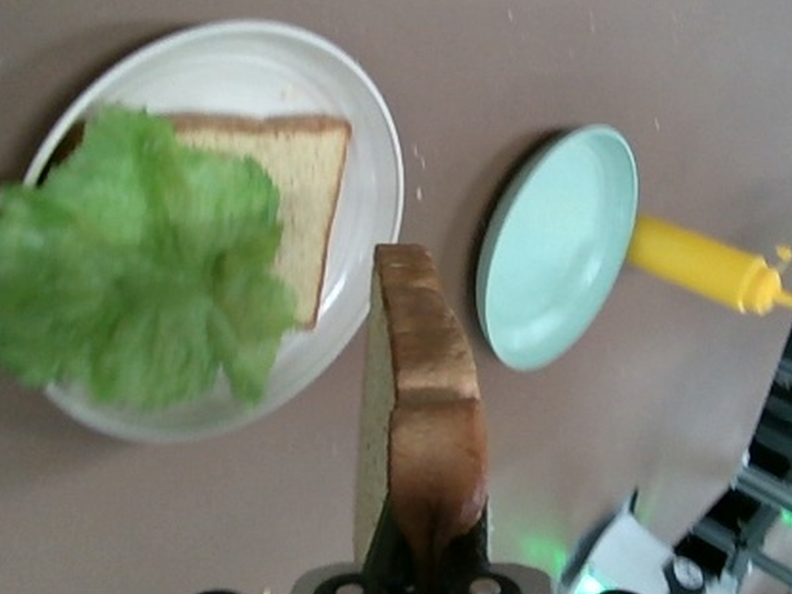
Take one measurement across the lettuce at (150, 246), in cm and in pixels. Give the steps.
Physical span ≈ 10.8 cm
Opposite edges: (85, 394), (195, 147)
Span in the image = √((195 - 85)² + (394 - 147)²) = 270 px
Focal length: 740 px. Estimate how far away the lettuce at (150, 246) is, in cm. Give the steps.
Distance from the camera = focal length × physical span / span in the image = 740 × 10.8 / 270 = 29.6 cm
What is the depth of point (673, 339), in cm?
95.0
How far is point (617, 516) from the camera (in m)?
1.018
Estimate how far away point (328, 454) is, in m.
0.488
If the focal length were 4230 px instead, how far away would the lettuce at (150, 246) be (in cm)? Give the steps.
Distance from the camera = focal length × physical span / span in the image = 4230 × 10.8 / 270 = 169.2 cm
